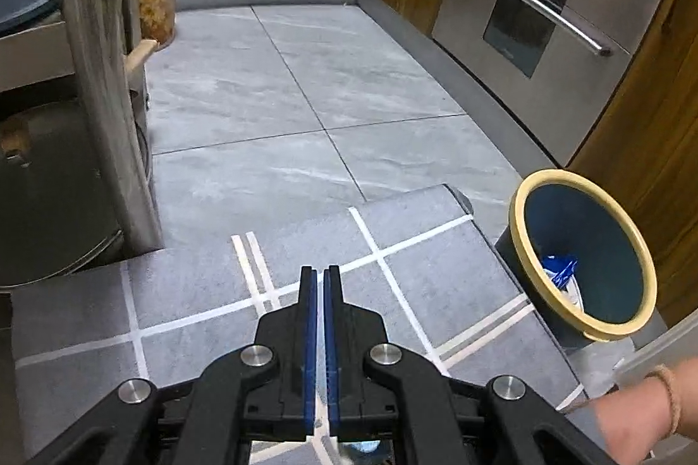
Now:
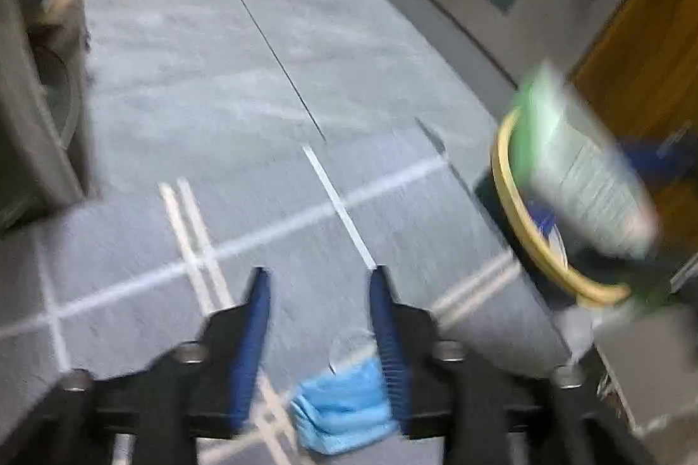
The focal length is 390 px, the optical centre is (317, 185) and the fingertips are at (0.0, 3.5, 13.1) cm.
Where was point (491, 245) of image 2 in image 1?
[508, 289]
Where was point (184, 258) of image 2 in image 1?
[251, 294]
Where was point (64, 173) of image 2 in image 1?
[150, 218]
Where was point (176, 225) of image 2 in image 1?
[244, 268]
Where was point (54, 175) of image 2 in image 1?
[143, 219]
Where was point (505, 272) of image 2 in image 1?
[519, 311]
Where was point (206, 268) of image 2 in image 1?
[269, 303]
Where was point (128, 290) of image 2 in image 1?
[202, 317]
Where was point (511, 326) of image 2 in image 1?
[523, 356]
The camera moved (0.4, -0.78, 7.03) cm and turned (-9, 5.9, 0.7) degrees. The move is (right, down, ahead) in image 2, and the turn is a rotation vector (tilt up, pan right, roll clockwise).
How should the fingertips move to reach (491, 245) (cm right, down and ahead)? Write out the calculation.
Same point in image 1: (508, 289)
Lens distortion: too large to triangulate
Depth: about 33.8 cm
Right of the camera: about 16.4 cm
Down from the camera: about 5.6 cm
From the fingertips = (right, down, depth) - fingertips = (16.4, 5.6, 33.8) - (0.0, 3.5, 13.1) = (16.4, 2.1, 20.7) cm
Would the fingertips close on that exact spot? no
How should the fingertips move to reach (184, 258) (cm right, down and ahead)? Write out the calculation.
Same point in image 1: (251, 294)
Lens distortion: too large to triangulate
Depth: about 27.3 cm
Right of the camera: about -9.8 cm
Down from the camera: about 5.4 cm
From the fingertips = (right, down, depth) - fingertips = (-9.8, 5.4, 27.3) - (0.0, 3.5, 13.1) = (-9.8, 1.9, 14.2) cm
Would the fingertips close on that exact spot? no
